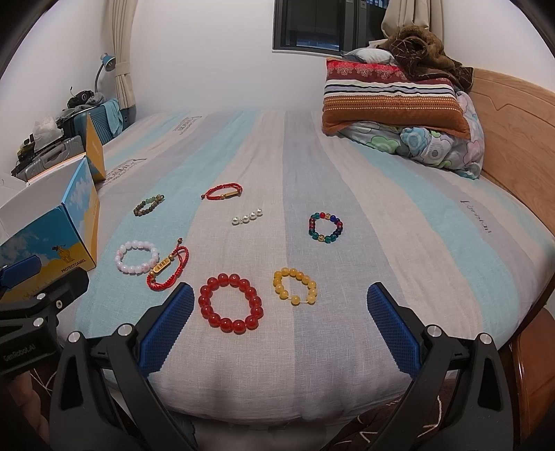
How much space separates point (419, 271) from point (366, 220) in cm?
13.2

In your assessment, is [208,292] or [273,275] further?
[273,275]

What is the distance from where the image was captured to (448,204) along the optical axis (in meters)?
0.418

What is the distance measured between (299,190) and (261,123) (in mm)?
694

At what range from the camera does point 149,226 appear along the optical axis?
0.309 m

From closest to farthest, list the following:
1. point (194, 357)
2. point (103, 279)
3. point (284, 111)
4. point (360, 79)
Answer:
point (194, 357), point (103, 279), point (360, 79), point (284, 111)

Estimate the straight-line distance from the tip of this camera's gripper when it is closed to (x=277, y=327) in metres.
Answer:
0.099

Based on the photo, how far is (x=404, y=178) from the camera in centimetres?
54.0

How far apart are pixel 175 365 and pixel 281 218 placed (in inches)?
10.36

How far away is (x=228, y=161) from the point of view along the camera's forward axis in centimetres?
56.2

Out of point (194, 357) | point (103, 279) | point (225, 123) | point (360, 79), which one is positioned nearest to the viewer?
point (194, 357)

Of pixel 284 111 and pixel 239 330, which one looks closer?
pixel 239 330

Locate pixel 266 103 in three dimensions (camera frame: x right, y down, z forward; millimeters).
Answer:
(-108, -751, 1148)

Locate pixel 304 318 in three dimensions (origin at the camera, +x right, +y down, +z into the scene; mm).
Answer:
(21, 97, 211)

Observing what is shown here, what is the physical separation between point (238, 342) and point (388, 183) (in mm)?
498

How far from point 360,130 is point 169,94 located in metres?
1.183

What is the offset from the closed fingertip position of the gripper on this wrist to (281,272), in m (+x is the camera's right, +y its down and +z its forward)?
(-0.005, 0.020, 0.128)

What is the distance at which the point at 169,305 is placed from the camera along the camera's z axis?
3.29 inches

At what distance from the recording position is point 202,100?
110.4 centimetres

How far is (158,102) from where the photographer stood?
3.497 feet

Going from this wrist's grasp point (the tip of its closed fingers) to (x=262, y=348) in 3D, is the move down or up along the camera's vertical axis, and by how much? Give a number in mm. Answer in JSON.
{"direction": "down", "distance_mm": 81}

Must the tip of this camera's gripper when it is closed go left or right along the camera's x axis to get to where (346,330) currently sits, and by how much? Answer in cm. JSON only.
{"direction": "right", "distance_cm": 6.4}

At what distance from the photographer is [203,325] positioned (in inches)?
7.65

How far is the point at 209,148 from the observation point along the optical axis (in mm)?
663

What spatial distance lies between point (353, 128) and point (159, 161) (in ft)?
2.562

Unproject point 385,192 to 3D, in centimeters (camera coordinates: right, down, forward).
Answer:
(23.5, -7.8, 45.0)

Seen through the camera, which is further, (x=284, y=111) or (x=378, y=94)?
(x=284, y=111)
